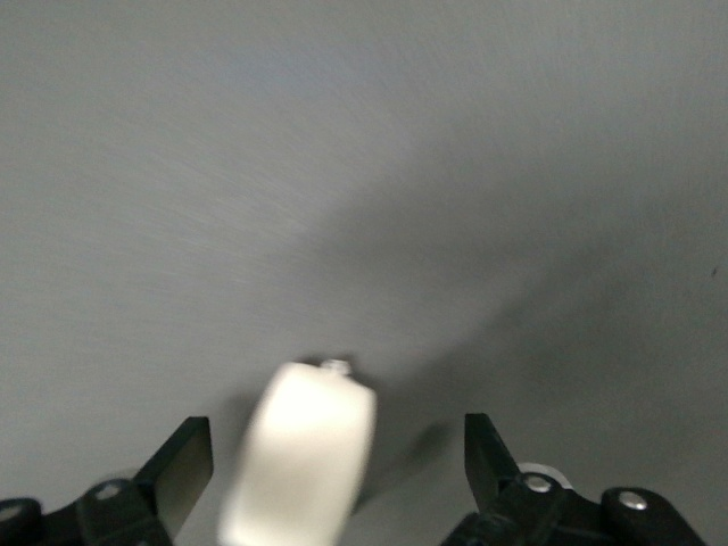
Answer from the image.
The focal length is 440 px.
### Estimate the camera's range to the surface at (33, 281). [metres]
0.154 m.

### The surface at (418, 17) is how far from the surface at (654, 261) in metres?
0.114 m.

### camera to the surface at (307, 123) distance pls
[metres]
0.146 m.

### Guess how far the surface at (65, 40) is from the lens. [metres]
0.144 m.

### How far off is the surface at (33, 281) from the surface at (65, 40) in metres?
0.082 m.

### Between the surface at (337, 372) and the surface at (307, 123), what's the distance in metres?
0.084 m.

